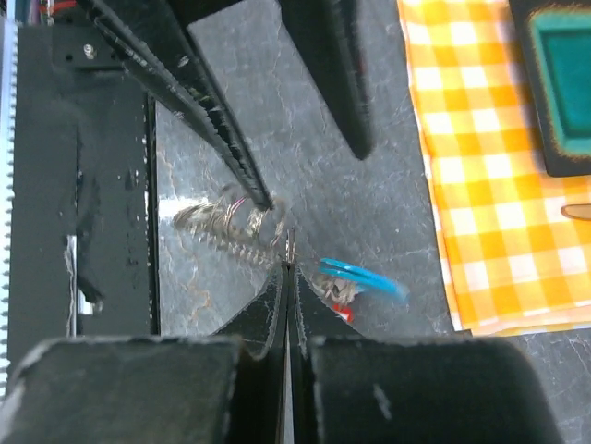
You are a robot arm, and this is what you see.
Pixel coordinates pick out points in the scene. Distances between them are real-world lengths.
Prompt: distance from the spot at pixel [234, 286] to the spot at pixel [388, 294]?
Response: 13.8 centimetres.

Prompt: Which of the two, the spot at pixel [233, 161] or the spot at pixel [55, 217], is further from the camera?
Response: The spot at pixel [55, 217].

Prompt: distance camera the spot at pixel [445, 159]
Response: 34.8 centimetres.

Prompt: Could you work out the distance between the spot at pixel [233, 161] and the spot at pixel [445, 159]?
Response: 29.3 centimetres.

